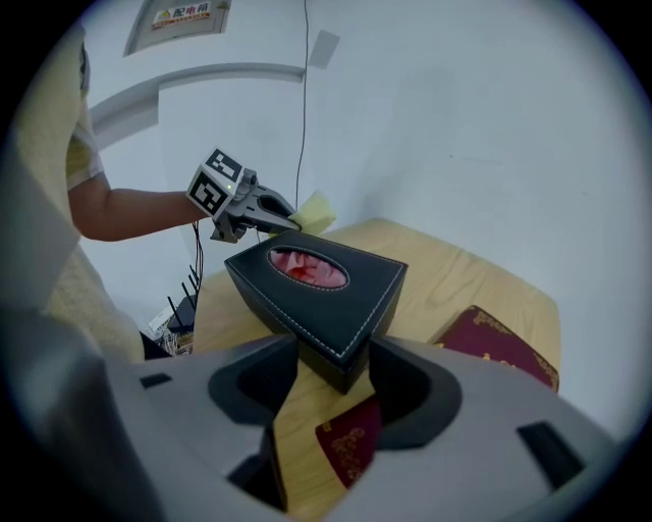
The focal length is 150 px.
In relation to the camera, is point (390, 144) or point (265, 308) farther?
point (390, 144)

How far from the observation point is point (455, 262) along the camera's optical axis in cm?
30.2

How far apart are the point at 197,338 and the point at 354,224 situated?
51.0cm

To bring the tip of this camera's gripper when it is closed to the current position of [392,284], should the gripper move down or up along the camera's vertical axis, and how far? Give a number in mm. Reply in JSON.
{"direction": "up", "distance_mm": 31}

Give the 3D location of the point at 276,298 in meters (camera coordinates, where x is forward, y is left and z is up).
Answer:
(0.120, 0.045, -0.033)

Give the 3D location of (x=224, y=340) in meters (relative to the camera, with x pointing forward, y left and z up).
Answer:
(0.188, 0.161, -0.123)

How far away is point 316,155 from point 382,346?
2.952 feet

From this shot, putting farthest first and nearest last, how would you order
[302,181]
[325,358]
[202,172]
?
[302,181] > [202,172] > [325,358]

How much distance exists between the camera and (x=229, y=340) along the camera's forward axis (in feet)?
0.62

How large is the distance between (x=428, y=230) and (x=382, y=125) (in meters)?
0.39

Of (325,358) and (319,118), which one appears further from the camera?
(319,118)

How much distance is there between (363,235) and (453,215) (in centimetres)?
26.3

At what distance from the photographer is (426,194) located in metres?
0.39

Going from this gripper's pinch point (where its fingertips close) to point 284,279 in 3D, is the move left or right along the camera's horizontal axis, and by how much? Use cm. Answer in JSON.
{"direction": "left", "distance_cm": 3.5}

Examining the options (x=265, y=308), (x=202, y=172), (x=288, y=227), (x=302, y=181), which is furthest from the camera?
(x=302, y=181)

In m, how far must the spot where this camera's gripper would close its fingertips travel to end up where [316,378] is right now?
0.09

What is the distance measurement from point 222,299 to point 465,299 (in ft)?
1.48

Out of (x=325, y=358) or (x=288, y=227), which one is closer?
(x=325, y=358)

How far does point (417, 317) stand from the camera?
20.3 cm

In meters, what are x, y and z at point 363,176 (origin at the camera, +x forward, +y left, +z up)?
(0.572, -0.128, 0.331)

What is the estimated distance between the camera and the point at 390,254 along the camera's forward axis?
34.9cm

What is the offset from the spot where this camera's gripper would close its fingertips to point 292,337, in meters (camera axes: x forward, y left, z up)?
(-0.018, 0.017, 0.003)

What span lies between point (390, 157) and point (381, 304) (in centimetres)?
52.1

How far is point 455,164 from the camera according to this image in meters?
0.29

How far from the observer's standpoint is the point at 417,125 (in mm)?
324

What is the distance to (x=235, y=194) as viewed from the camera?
0.20m

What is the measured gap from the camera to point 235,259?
0.506 feet
